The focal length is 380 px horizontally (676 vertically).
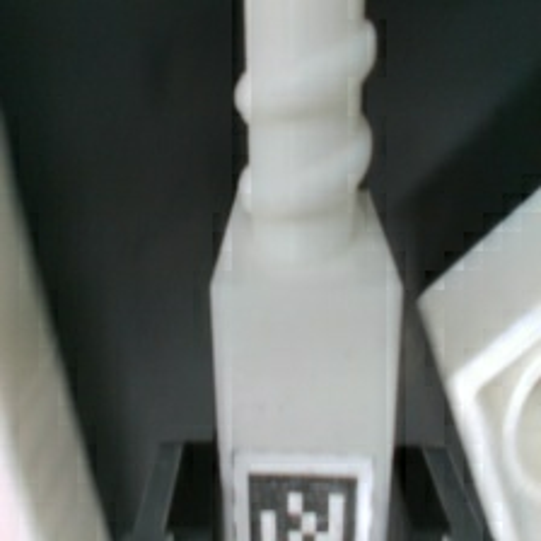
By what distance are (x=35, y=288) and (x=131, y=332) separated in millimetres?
36

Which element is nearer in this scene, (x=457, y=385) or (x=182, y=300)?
(x=457, y=385)

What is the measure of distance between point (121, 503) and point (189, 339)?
0.059 m

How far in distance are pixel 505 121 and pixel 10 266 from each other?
0.564ft

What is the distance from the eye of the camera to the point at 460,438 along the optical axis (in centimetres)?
15.3

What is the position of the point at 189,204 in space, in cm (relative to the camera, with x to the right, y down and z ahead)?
(-3.1, -1.3, 13.9)

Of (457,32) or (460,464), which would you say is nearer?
(457,32)

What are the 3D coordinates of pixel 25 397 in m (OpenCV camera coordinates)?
(-0.088, 0.026, 0.135)

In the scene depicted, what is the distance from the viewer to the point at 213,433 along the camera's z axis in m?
0.159

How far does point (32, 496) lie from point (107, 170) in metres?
0.069

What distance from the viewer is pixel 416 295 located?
0.463ft

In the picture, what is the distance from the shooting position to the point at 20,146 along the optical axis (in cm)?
13.8

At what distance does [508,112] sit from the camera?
0.125 m

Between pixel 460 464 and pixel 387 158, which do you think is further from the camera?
pixel 460 464

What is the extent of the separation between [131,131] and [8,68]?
4.4 cm

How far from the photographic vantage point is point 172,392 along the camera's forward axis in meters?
0.157

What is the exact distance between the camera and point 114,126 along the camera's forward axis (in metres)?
0.134

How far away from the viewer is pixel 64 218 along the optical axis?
0.468ft

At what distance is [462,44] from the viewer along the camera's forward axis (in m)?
0.122

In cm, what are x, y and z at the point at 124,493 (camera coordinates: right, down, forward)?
(-6.6, 5.7, 16.9)
